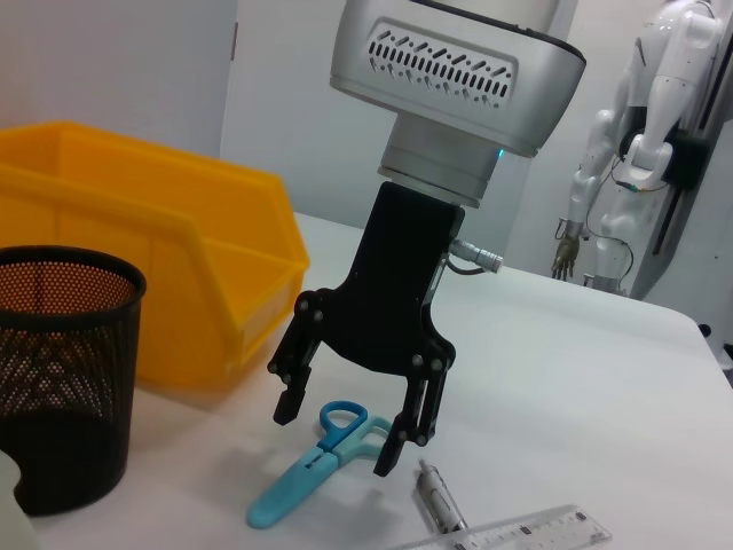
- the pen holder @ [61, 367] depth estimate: 30.2 cm
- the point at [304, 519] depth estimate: 35.8 cm
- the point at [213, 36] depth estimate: 79.3 cm
